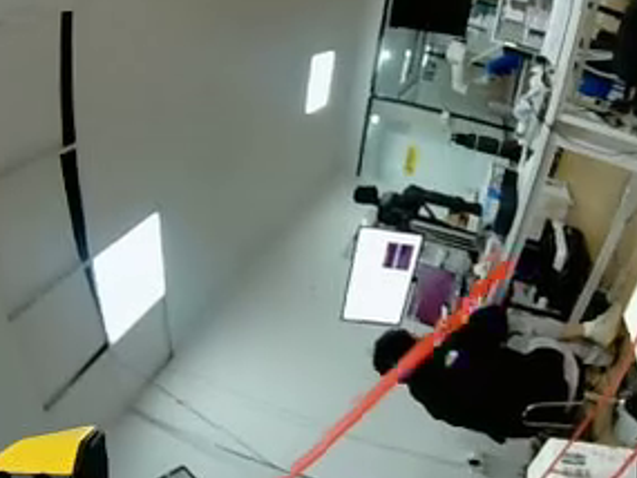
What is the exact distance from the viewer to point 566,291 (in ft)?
9.194

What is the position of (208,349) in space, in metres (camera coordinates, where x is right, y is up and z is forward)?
(-0.837, -0.827, 3.434)

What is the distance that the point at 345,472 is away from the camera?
2.587 m

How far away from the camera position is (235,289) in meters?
4.128

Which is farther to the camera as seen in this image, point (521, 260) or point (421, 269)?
point (521, 260)

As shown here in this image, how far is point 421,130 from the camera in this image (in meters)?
5.615

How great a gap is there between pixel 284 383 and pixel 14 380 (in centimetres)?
189.0

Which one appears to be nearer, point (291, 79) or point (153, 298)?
point (153, 298)

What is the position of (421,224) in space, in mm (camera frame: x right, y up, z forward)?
(710, 101, 3214)

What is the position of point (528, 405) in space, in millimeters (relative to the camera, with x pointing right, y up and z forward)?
(749, -612, 1516)

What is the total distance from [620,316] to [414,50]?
4256mm

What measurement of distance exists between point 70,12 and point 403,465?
117.85 inches

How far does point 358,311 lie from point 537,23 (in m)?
1.813

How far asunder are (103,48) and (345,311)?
1914 mm

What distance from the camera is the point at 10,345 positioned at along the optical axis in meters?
1.766

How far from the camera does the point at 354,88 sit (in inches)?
223.16

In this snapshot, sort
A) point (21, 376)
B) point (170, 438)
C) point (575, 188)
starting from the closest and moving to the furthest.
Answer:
point (21, 376)
point (170, 438)
point (575, 188)

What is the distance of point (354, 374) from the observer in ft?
11.045

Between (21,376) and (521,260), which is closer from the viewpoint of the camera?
(21,376)

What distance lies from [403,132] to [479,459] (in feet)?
13.396

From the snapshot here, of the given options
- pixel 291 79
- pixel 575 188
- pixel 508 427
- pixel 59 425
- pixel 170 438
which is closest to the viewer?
pixel 508 427

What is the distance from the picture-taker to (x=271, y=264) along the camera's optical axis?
14.877ft

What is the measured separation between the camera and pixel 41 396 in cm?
201.1
